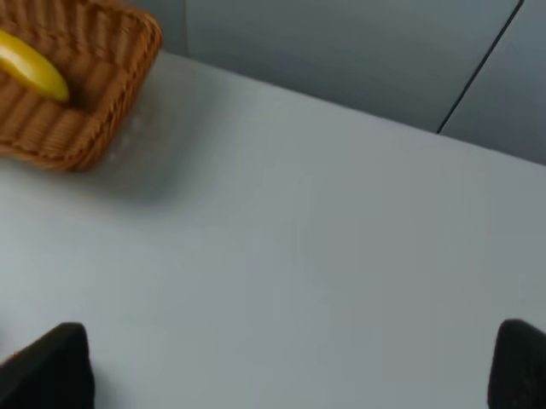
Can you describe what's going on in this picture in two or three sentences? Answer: A brown woven basket holding something smooth and yellow sits at the upper left of a mostly empty, pale surface, with grey panels behind it. Two dark gripper tips reach in from the bottom corners, and a bit of an orange-red object peeks out beside the left one.
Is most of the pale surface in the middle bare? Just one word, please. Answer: Yes
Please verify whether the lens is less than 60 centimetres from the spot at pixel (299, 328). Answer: Yes.
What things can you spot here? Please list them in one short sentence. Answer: I can see a brown woven basket, a yellow item inside it, a pale tabletop, grey panels, two dark gripper tips and a sliver of something orange-red.
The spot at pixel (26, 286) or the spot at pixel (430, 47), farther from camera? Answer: The spot at pixel (430, 47).
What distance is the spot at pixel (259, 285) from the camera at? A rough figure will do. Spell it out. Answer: Fifty centimetres.
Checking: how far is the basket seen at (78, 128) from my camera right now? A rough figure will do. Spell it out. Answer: Fifty-one centimetres.
